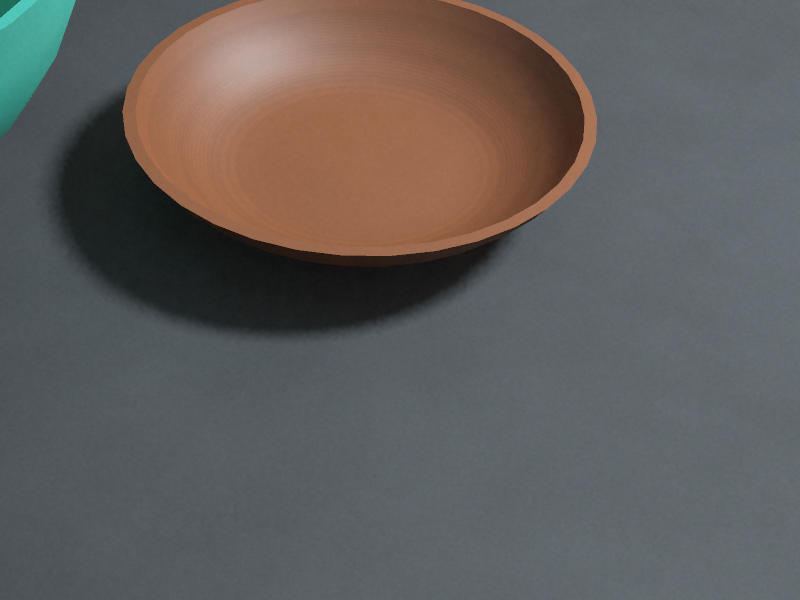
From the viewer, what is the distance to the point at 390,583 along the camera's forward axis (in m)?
0.253

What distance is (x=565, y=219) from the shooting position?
335mm

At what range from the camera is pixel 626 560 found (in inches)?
10.19

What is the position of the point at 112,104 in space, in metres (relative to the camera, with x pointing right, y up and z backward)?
(-0.077, 0.052, -0.363)

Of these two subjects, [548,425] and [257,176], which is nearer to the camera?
[548,425]

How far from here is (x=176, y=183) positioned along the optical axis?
313 millimetres

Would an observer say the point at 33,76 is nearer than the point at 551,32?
Yes

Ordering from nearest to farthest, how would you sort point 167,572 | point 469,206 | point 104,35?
point 167,572, point 469,206, point 104,35

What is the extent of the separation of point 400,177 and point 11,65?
0.335 feet

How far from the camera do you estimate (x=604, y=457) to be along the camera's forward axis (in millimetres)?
278

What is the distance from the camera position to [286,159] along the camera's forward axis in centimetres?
34.1

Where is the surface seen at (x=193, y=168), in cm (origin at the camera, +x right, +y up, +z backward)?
(-5.0, 3.2, -32.9)

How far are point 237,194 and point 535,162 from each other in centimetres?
7.3

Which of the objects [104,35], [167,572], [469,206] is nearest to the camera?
[167,572]

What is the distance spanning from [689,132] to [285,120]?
0.355 feet

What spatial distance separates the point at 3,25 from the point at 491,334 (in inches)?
4.78

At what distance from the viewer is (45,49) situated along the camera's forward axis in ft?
0.947

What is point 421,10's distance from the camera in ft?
1.209

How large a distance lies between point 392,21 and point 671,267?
10.6 centimetres

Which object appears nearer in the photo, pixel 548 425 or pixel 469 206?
pixel 548 425

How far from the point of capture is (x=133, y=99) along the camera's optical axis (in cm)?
32.6

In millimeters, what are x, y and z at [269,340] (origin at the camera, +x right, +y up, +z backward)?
(-29, -9, -299)

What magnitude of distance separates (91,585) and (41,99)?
160 millimetres
